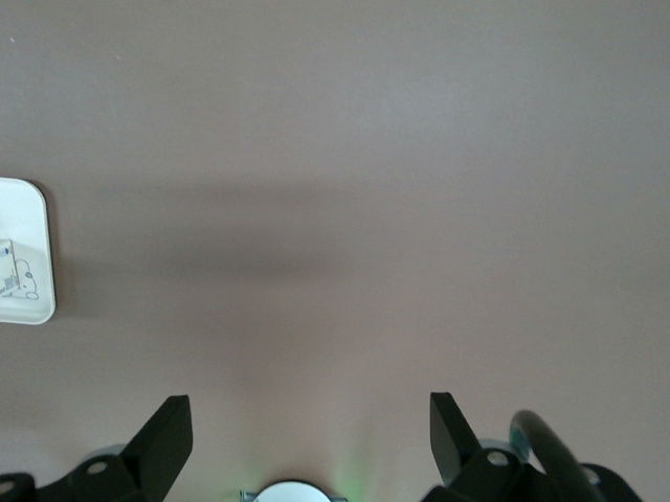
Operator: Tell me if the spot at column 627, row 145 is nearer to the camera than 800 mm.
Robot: Yes.
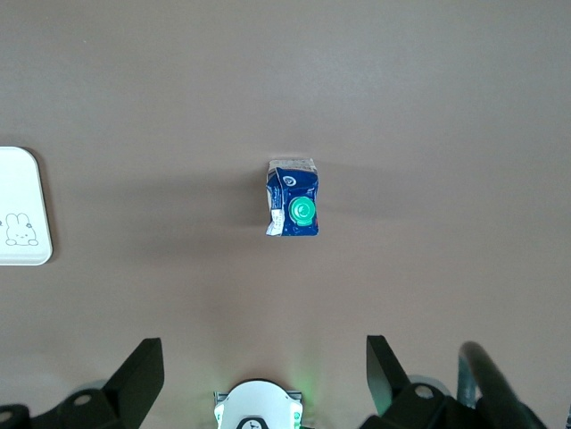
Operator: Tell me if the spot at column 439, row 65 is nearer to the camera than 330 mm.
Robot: No.
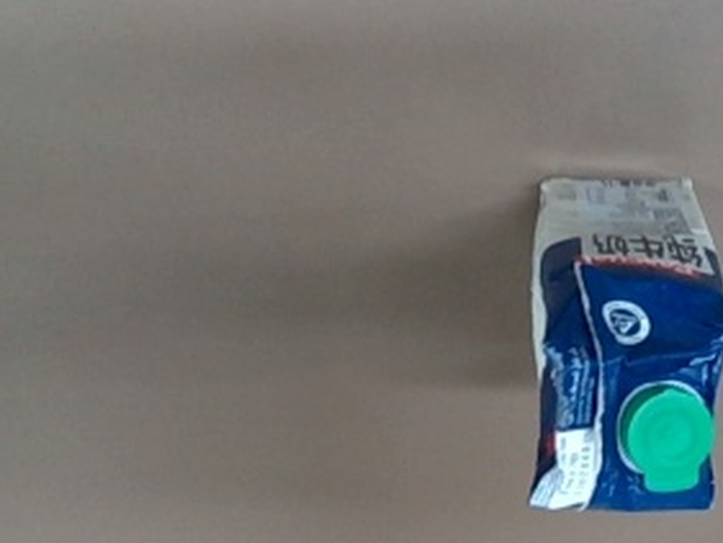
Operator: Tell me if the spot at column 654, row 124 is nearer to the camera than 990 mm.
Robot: Yes.
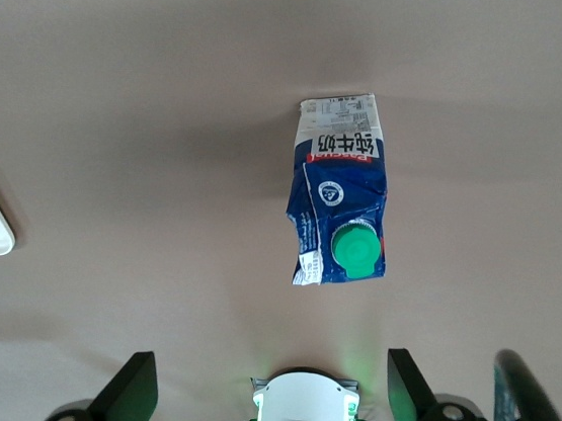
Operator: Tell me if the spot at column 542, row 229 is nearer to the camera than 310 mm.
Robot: No.
